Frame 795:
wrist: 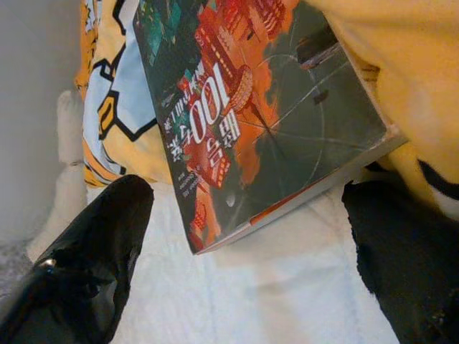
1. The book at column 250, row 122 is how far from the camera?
4.3 in
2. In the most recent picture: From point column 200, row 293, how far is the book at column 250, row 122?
5.5 in
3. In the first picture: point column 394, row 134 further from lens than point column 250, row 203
no
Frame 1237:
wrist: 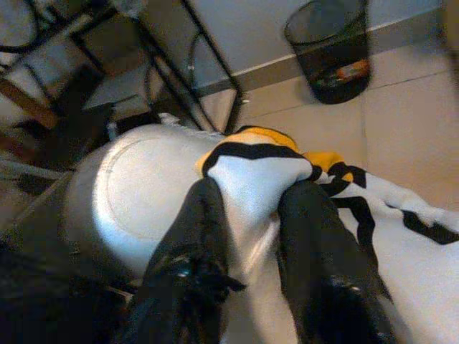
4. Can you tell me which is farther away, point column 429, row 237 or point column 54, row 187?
point column 54, row 187
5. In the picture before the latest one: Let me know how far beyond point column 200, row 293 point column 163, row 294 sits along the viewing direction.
2.3 in
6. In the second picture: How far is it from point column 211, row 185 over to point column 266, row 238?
0.9 in
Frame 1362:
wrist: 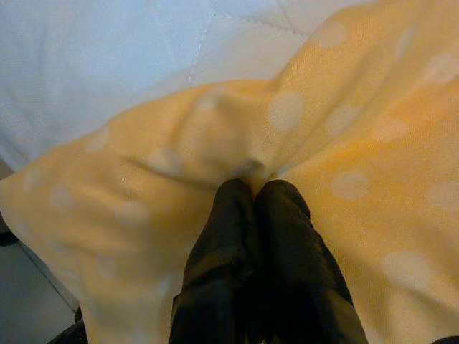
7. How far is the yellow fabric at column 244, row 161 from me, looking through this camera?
3.4 in
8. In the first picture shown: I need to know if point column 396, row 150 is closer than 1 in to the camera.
no
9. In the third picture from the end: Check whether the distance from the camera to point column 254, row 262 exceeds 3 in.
yes
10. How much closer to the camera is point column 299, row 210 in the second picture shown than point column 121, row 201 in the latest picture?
0.9 in
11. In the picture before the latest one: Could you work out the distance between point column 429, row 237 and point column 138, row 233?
5.0 in
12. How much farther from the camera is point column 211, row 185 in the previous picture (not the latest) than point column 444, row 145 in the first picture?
0.9 in
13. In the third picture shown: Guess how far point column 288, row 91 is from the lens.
3.2 in
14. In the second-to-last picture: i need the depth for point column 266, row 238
3.3 in
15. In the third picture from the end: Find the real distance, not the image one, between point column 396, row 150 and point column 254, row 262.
4.2 in
